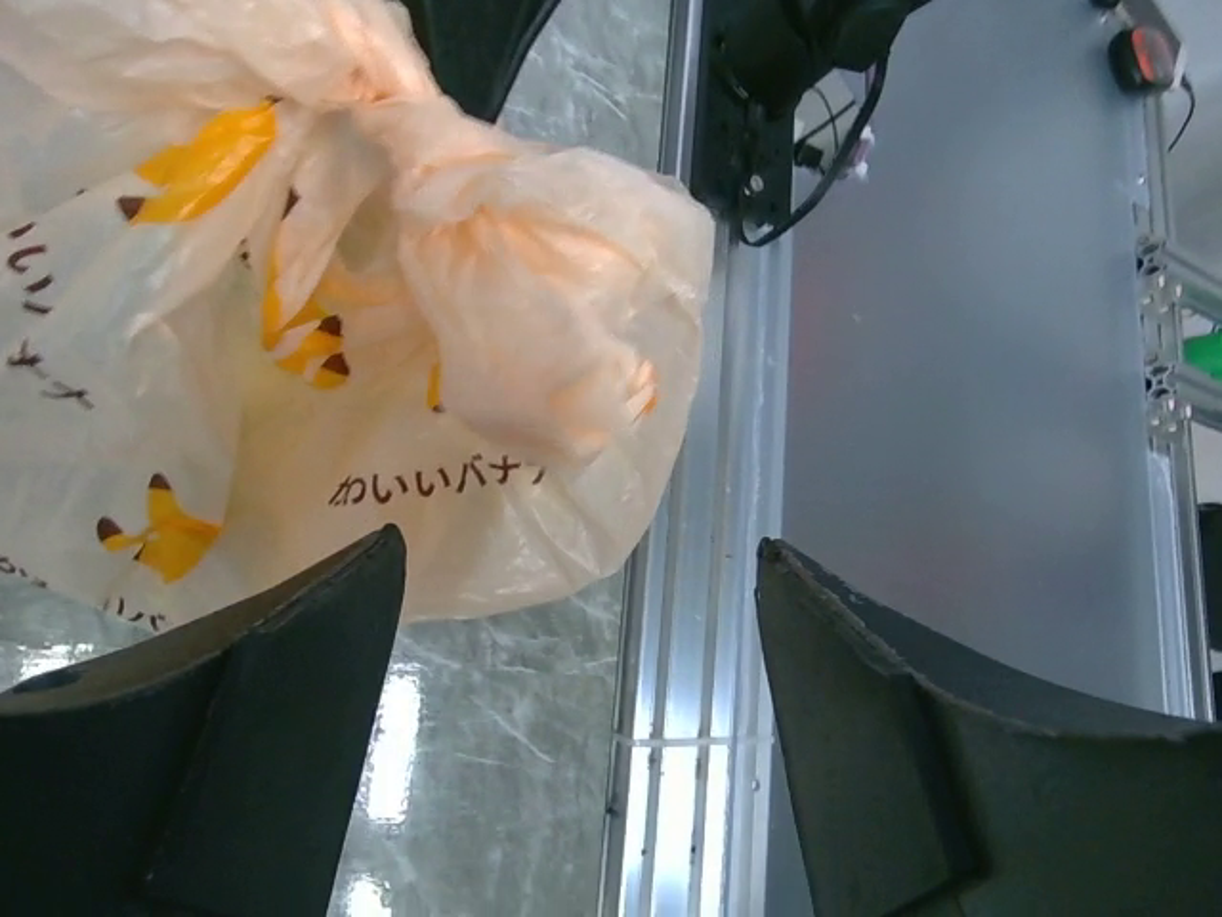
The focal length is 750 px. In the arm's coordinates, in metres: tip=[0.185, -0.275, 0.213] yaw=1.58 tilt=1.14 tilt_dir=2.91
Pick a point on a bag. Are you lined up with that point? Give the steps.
Bag: pixel (316, 310)
Where the gripper would land, going straight down: (469, 571)
Gap right in the picture ≈ -0.049 m
Gap up in the picture ≈ 0.059 m
Picture right, in the arm's axes = (cos(yaw), sin(yaw)) = (cos(1.58), sin(1.58)) = (-0.009, 1.000)
Picture up, in the arm's axes = (-sin(yaw), cos(yaw)) = (-1.000, -0.009)
Move = gap right × picture right + gap up × picture up = -0.049 × (-0.009, 1.000) + 0.059 × (-1.000, -0.009) = (-0.059, -0.050) m
Target = tip + move = (0.185, -0.275) + (-0.059, -0.050) = (0.126, -0.325) m
Length of the move = √((-0.059)² + (-0.050)²) = 0.077 m
Lined up (within 0.02 m)? 0.077 ≥ 0.02, so no
